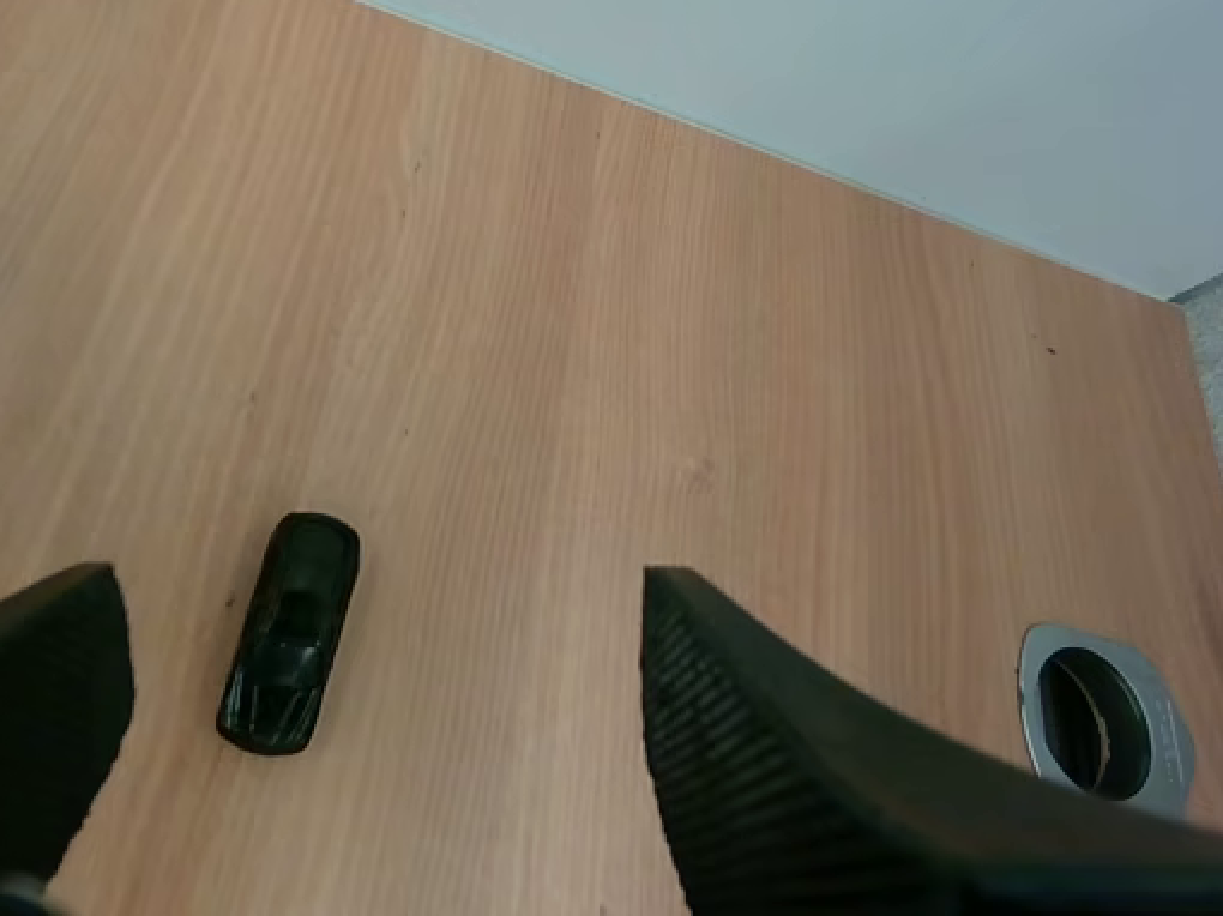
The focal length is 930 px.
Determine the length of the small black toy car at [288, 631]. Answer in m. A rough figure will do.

Roughly 0.07 m.

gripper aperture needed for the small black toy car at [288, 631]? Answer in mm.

27 mm wide.

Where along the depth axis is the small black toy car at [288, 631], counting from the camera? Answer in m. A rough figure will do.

The camera is 0.26 m from the small black toy car at [288, 631].

